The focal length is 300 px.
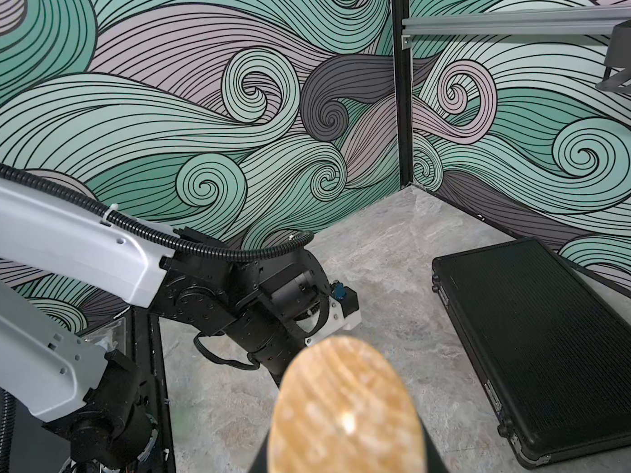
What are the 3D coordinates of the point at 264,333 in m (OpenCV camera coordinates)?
(-0.055, 0.101, 0.354)

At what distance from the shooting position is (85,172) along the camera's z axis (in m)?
0.578

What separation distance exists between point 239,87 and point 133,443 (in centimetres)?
65.4

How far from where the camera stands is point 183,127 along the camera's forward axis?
61.7cm

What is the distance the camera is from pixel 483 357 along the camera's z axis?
40.4cm

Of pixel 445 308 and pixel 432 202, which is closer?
pixel 445 308

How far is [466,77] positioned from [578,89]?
23.3 centimetres

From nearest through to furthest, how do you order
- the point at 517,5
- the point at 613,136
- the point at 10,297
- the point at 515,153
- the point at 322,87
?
the point at 10,297, the point at 613,136, the point at 517,5, the point at 515,153, the point at 322,87

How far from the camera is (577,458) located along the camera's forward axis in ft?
1.136

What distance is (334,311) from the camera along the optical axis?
419mm

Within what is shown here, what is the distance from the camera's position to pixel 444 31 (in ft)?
2.068

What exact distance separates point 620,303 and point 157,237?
70.2cm

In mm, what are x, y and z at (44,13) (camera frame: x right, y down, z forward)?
(-399, -308, 473)

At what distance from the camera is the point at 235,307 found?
324mm

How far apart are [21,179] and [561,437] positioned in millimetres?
560

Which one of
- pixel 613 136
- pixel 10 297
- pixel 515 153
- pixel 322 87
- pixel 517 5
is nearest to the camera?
pixel 10 297

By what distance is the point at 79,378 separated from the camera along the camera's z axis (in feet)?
1.188

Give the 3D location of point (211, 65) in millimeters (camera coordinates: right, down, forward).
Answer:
(-198, -310, 593)

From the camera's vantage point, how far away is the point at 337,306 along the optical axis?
423 millimetres

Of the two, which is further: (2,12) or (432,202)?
(432,202)

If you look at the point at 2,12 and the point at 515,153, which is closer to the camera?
the point at 2,12

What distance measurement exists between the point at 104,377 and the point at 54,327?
8.1 centimetres

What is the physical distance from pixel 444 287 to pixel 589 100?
38.4cm
